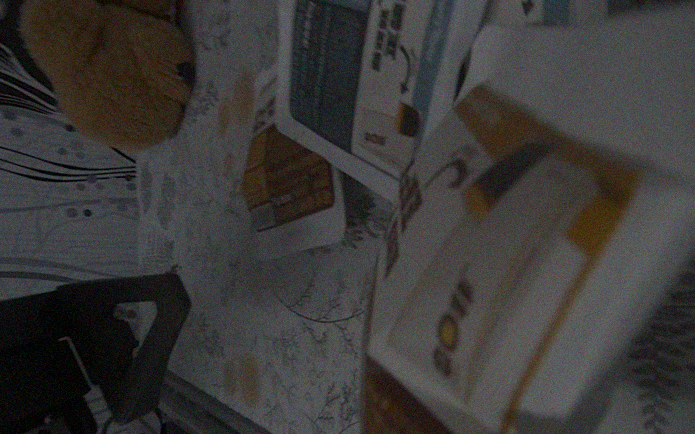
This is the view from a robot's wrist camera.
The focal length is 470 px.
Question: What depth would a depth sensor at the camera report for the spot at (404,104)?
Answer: 7.5 inches

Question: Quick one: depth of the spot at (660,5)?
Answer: 5.4 inches

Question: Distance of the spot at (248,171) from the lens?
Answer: 11.7 inches

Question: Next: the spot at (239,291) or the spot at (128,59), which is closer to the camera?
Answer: the spot at (239,291)

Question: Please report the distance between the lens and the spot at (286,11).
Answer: 10.0 inches

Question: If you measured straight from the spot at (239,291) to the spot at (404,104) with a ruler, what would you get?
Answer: 9.7 inches

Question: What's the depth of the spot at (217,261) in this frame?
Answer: 16.9 inches

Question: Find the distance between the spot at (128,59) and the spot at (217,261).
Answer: 7.1 inches

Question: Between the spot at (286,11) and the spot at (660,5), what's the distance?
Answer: 6.7 inches

